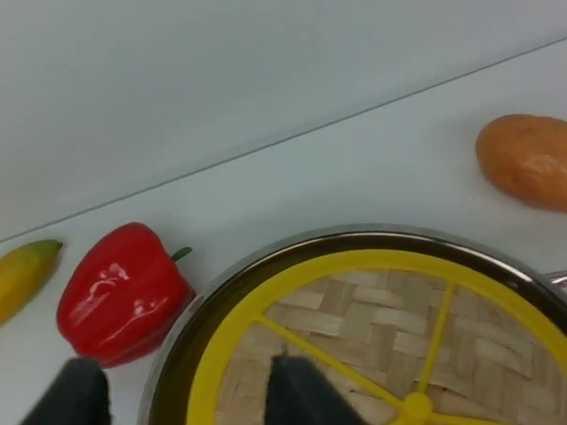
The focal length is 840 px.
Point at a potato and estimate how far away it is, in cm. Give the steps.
Position in the image: (541, 158)
Endpoints: (535, 207), (552, 118)
Apparent span = √((552 − 535)² + (207 − 118)²) = 91 px
Physical span ≈ 6.4 cm
Depth = focal length × physical span / apparent span = 840 × 6.4 / 91 = 59.1 cm
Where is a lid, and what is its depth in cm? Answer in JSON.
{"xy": [441, 354], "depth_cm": 44.8}
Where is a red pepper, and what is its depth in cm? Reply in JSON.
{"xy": [125, 296], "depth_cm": 52.7}
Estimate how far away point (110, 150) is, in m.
0.60
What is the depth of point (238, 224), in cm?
63.3
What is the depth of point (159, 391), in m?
0.48
